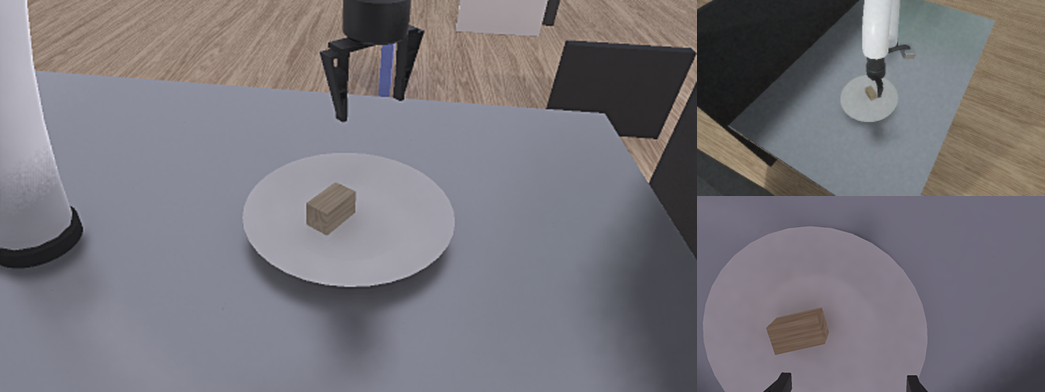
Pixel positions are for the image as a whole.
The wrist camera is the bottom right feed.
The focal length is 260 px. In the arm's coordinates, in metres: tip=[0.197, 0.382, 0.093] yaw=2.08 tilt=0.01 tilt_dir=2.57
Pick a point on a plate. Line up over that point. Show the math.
Plate: pixel (853, 313)
Where the gripper would land: (855, 319)
Offset right in the picture ≈ -0.002 m
Offset up in the picture ≈ 0.007 m
Picture right, in the arm's axes = (cos(yaw), sin(yaw)) = (cos(2.08), sin(2.08)) = (-0.487, 0.873)
Picture up, in the arm's axes = (-sin(yaw), cos(yaw)) = (-0.873, -0.487)
Move = offset right * picture right + offset up * picture up = -0.002 * (-0.487, 0.873) + 0.007 * (-0.873, -0.487) = (-0.005, -0.005) m
Target = tip + move = (0.197, 0.382) + (-0.005, -0.005) = (0.192, 0.377) m
Distance to move = sqrt((-0.005)^2 + (-0.005)^2) = 0.007 m
Lined up before moving (within 0.02 m)? 0.007 < 0.02, so yes
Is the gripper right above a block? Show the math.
Block: pixel (798, 331)
Where the gripper would land: (855, 319)
Offset right in the picture ≈ -0.055 m
Offset up in the picture ≈ -0.002 m
Picture right, in the arm's axes = (cos(yaw), sin(yaw)) = (cos(2.08), sin(2.08)) = (-0.487, 0.873)
Picture up, in the arm's axes = (-sin(yaw), cos(yaw)) = (-0.873, -0.487)
Move = offset right * picture right + offset up * picture up = -0.055 * (-0.487, 0.873) + (-0.002) * (-0.873, -0.487) = (0.029, -0.047) m
Target = tip + move = (0.197, 0.382) + (0.029, -0.047) = (0.226, 0.335) m
Distance to move = sqrt(0.029^2 + (-0.047)^2) = 0.055 m
Lined up (within 0.02 m)? 0.055 >= 0.02, so no
